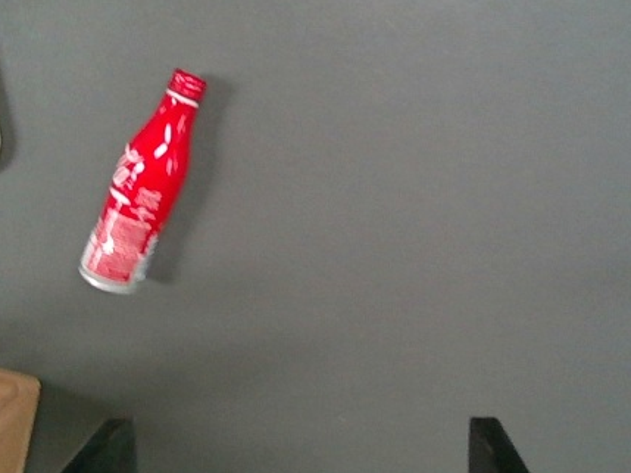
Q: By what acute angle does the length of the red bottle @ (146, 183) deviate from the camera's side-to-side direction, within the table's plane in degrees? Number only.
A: 65
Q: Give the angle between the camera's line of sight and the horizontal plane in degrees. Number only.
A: 77
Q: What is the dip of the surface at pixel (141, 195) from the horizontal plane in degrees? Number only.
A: 4
